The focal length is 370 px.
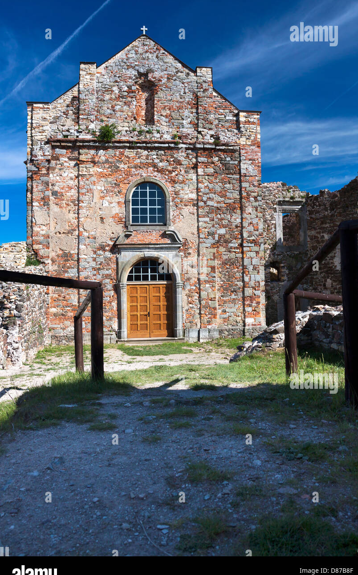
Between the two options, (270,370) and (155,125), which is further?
(155,125)

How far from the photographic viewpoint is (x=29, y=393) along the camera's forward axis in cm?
459

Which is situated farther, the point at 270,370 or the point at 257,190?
the point at 257,190

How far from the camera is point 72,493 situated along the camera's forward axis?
7.33ft

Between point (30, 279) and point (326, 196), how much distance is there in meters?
13.8

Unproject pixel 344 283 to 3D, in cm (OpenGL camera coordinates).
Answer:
(156, 3, -349)

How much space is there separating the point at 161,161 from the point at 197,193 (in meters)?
1.62

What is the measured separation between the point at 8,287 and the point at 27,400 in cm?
585

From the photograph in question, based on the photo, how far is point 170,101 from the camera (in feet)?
41.8

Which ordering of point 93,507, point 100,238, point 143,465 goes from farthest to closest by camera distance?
point 100,238, point 143,465, point 93,507

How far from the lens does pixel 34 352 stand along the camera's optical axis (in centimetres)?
1000

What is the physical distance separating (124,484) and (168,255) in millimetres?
10299

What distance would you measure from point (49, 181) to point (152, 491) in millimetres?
11655

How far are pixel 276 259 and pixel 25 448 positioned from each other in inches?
587

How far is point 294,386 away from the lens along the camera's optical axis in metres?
4.28

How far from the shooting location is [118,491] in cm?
223

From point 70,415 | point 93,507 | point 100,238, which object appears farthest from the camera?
point 100,238

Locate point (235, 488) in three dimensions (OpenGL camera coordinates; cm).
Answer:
(33, -117, -218)

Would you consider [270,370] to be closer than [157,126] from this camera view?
Yes

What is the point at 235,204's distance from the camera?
12773mm

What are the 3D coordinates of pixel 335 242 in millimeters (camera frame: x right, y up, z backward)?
(1573, 449, -3744)

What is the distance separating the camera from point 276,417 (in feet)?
10.8

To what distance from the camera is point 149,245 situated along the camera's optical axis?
40.1ft
